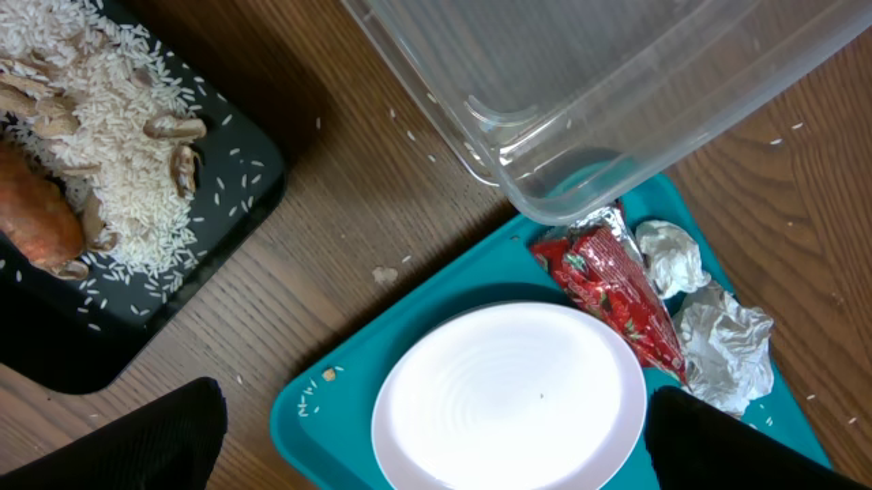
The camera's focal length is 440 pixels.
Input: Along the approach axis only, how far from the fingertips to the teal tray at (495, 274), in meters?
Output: Along the gripper's pointing direction, the teal tray at (495, 274) lies ahead of the fingertips by 0.172 m.
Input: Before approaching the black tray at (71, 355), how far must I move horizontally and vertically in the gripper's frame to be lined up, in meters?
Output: The in-plane displacement from the gripper axis to the black tray at (71, 355) amounts to 0.213 m left and 0.098 m down.
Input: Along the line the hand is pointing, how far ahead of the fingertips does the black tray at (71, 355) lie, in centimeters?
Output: The forward distance from the fingertips along the approach axis to the black tray at (71, 355) is 12.9 cm.
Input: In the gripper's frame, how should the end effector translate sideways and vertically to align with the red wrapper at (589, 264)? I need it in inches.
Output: Aligning the claw with the red wrapper at (589, 264) in the tool frame takes 3.4 in right and 1.9 in down.
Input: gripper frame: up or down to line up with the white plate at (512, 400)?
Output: For pointing at the white plate at (512, 400), the required vertical shift in the gripper's own frame is down.
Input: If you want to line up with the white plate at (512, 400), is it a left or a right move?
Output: To center on the white plate at (512, 400), the arm must translate right.
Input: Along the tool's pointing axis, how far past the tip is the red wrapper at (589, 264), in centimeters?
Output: Along the gripper's pointing direction, the red wrapper at (589, 264) lies ahead of the fingertips by 15.2 cm.
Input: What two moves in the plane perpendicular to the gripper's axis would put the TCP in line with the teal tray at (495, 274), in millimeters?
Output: The in-plane displacement from the gripper axis to the teal tray at (495, 274) amounts to 36 mm right and 67 mm down.
